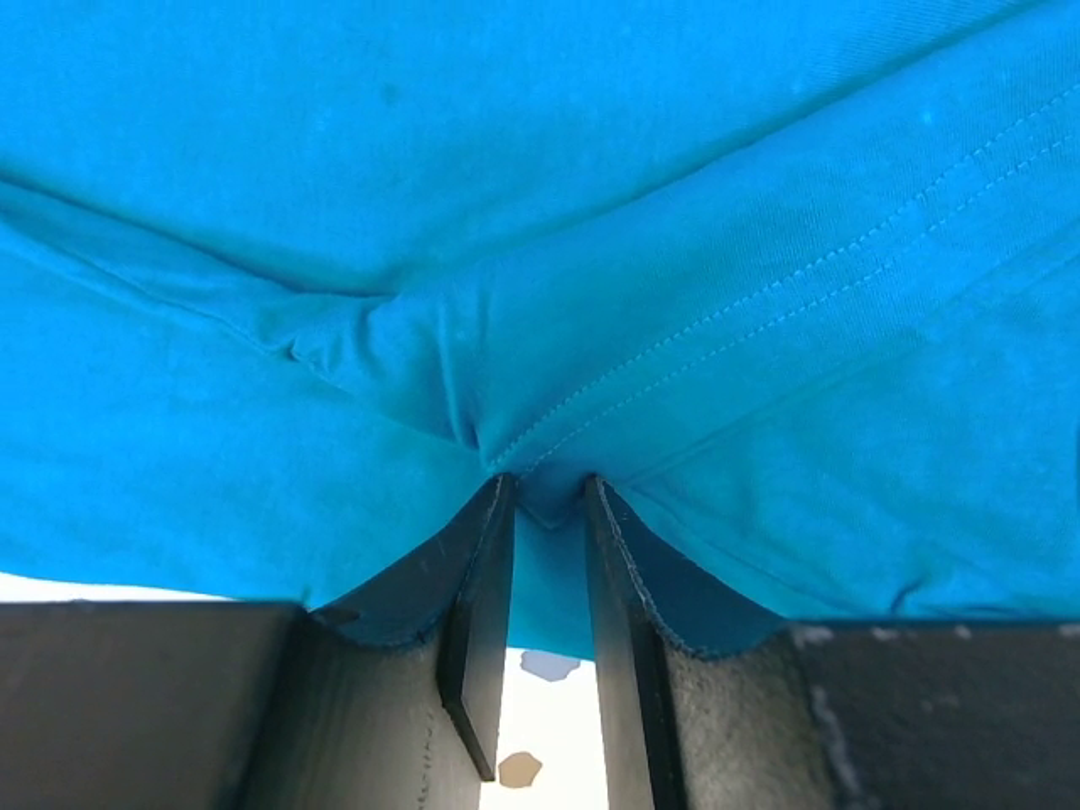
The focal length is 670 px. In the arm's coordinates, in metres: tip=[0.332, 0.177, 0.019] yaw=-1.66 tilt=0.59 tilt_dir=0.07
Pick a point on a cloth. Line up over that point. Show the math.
Cloth: at (540, 203)
Going straight down, the gripper lands at: (547, 494)
Error right in the picture ≈ -0.001 m
Error up in the picture ≈ 0.062 m
Picture right, in the arm's axes = (cos(yaw), sin(yaw)) = (cos(-1.66), sin(-1.66)) = (-0.089, -0.996)
Picture up, in the arm's axes = (-sin(yaw), cos(yaw)) = (0.996, -0.089)
Move = error right × picture right + error up × picture up = -0.001 × (-0.089, -0.996) + 0.062 × (0.996, -0.089) = (0.062, -0.005) m
Target = tip + move = (0.332, 0.177) + (0.062, -0.005) = (0.394, 0.172) m
Length of the move = √(0.062² + (-0.005)²) = 0.062 m
Already lined up (within 0.02 m)? 0.062 ≥ 0.02, so no
